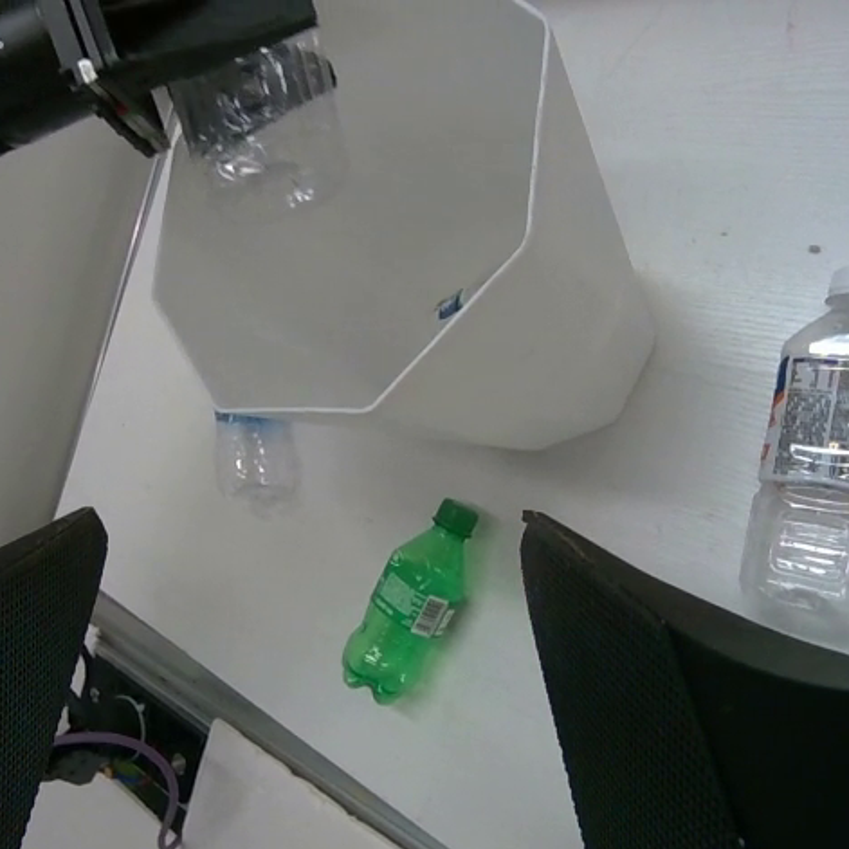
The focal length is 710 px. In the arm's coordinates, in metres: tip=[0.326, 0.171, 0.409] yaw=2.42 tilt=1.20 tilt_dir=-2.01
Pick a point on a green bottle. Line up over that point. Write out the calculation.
Green bottle: pixel (410, 601)
Where the gripper would land: (689, 579)
Offset right in the picture: about -0.178 m
Offset up in the picture: about -0.014 m
Picture right, in the arm's axes = (cos(yaw), sin(yaw)) = (cos(2.42), sin(2.42)) = (-0.751, 0.661)
Picture up, in the arm's axes = (-sin(yaw), cos(yaw)) = (-0.661, -0.751)
Move = offset right * picture right + offset up * picture up = -0.178 * (-0.751, 0.661) + (-0.014) * (-0.661, -0.751) = (0.143, -0.107) m
Goal = tip + move = (0.326, 0.171) + (0.143, -0.107) = (0.469, 0.064) m
Distance to move = sqrt(0.143^2 + (-0.107)^2) = 0.179 m
Lined up to begin with (within 0.02 m)? 0.179 >= 0.02, so no
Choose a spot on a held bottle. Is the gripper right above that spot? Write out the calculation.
Held bottle: pixel (256, 119)
Where the gripper would land: (689, 579)
Offset right in the picture: about -0.108 m
Offset up in the picture: about 0.203 m
Picture right, in the arm's axes = (cos(yaw), sin(yaw)) = (cos(2.42), sin(2.42)) = (-0.751, 0.661)
Picture up, in the arm's axes = (-sin(yaw), cos(yaw)) = (-0.661, -0.751)
Move = offset right * picture right + offset up * picture up = -0.108 * (-0.751, 0.661) + 0.203 * (-0.661, -0.751) = (-0.053, -0.224) m
Goal = tip + move = (0.326, 0.171) + (-0.053, -0.224) = (0.273, -0.053) m
Distance to move = sqrt((-0.053)^2 + (-0.224)^2) = 0.230 m
Lined up (within 0.02 m)? 0.230 >= 0.02, so no
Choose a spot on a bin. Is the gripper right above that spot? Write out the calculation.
Bin: pixel (485, 309)
Where the gripper would land: (689, 579)
Offset right in the picture: about -0.014 m
Offset up in the picture: about 0.097 m
Picture right, in the arm's axes = (cos(yaw), sin(yaw)) = (cos(2.42), sin(2.42)) = (-0.751, 0.661)
Picture up, in the arm's axes = (-sin(yaw), cos(yaw)) = (-0.661, -0.751)
Move = offset right * picture right + offset up * picture up = -0.014 * (-0.751, 0.661) + 0.097 * (-0.661, -0.751) = (-0.054, -0.082) m
Goal = tip + move = (0.326, 0.171) + (-0.054, -0.082) = (0.272, 0.089) m
Distance to move = sqrt((-0.054)^2 + (-0.082)^2) = 0.098 m
Lined up (within 0.02 m)? 0.098 >= 0.02, so no
